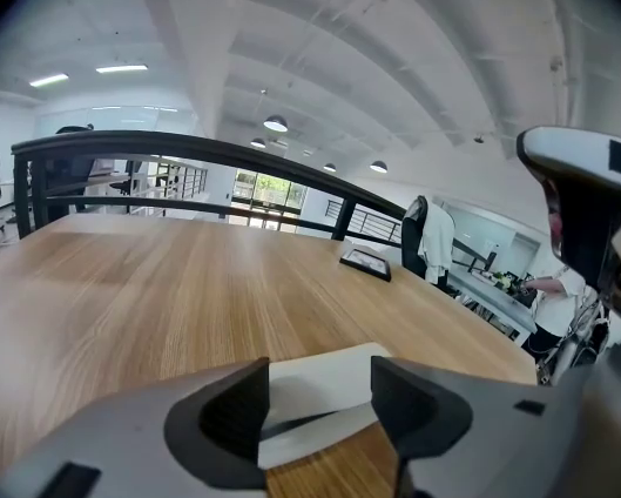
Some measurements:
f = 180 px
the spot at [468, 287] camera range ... 90.1 centimeters
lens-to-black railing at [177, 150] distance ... 49.2 centimeters
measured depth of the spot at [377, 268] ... 50.1 centimeters
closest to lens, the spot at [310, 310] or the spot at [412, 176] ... The spot at [310, 310]
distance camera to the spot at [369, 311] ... 28.0 centimeters
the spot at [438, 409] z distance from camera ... 3.4 centimeters
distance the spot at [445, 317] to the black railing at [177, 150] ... 91.2 centimeters
